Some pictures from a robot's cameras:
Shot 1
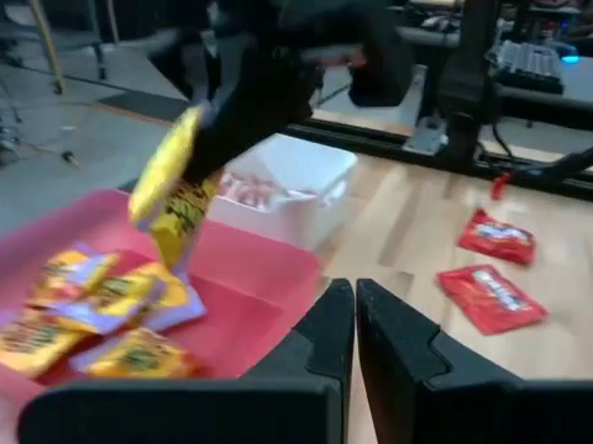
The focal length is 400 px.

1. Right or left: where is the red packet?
Right
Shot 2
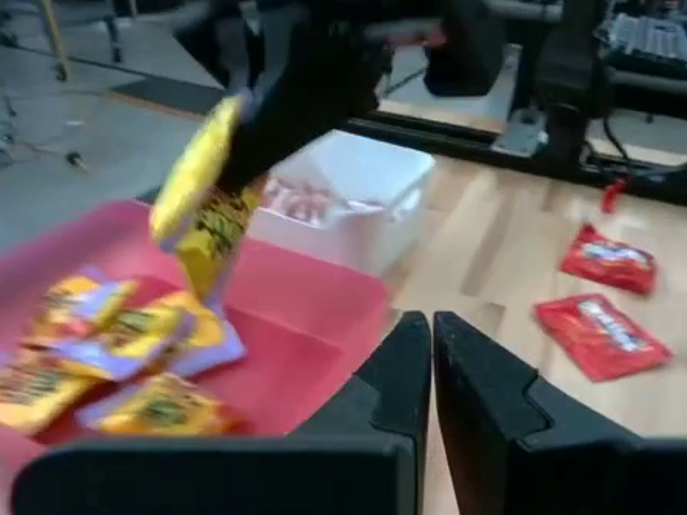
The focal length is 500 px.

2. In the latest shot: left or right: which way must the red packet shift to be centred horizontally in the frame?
Left
